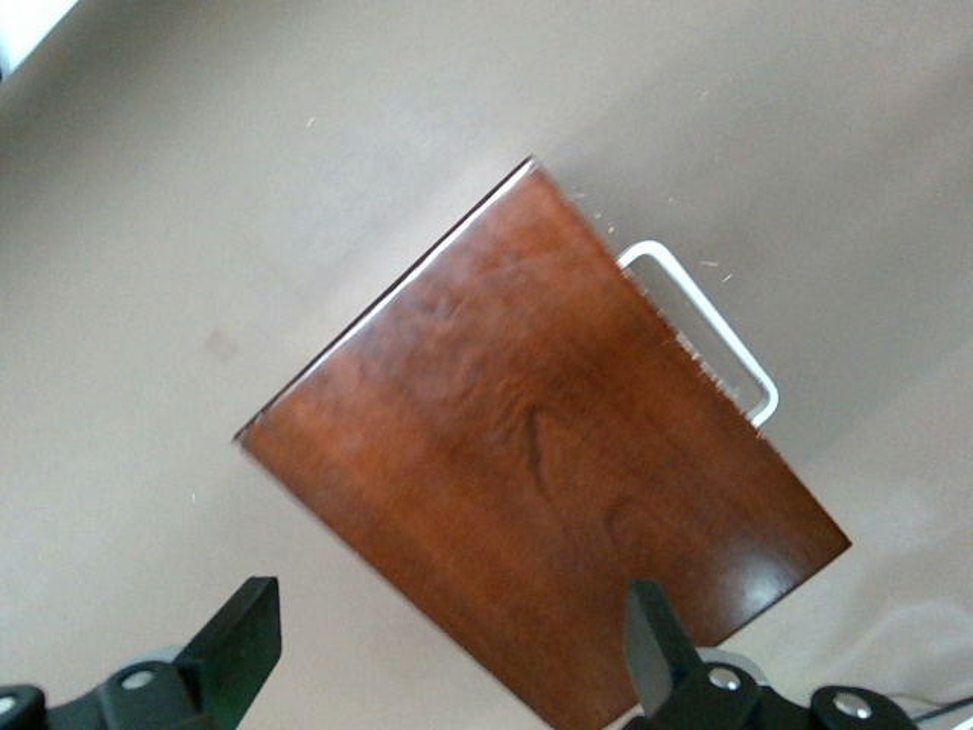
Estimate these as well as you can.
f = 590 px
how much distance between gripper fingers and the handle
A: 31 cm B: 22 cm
A
